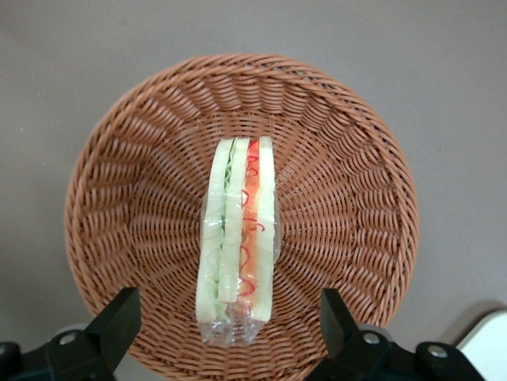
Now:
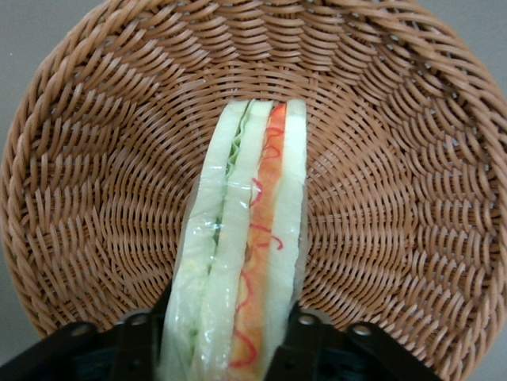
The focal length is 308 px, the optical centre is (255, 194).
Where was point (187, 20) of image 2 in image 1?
[184, 92]
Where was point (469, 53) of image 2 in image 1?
[360, 100]
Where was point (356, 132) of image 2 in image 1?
[304, 152]
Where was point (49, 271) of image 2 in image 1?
[99, 271]
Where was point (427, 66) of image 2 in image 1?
[337, 108]
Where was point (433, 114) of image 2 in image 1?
[349, 136]
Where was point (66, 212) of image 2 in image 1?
[108, 228]
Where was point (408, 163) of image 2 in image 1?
[343, 168]
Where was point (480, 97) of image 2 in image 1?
[370, 124]
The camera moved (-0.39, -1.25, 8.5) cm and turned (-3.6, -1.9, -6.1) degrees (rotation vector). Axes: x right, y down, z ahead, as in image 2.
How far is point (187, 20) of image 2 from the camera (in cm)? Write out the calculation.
Match in image 1: (184, 92)
Lens distortion: small
Without the rotation = (184, 92) rotated by (3.6, 1.9, 6.1) degrees = (206, 64)
Shift in y = 64 - 20 = 44 px
Pixels from centre = 64 - 194 = -130 px
Depth = (focal length * move down - pixels from centre * move ahead) / shift = (308 * (-1.25) - (-130) * 8.5) / 44 = (-385 - (-1105)) / 44 = 720 / 44 = 16.4 cm
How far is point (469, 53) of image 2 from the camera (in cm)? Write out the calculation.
Match in image 1: (360, 100)
Lens distortion: small
Without the rotation = (360, 100) rotated by (3.6, 1.9, 6.1) degrees = (385, 90)
Shift in x = 385 - 469 = -84 px
Pixels from centre = 385 - 255 = 130 px
Depth = (focal length * move right - pixels from centre * move ahead) / shift = (308 * (-0.39) - 130 * 8.5) / (-84) = (-120.12 - 1105) / (-84) = -1225.12 / (-84) = 14.6 cm
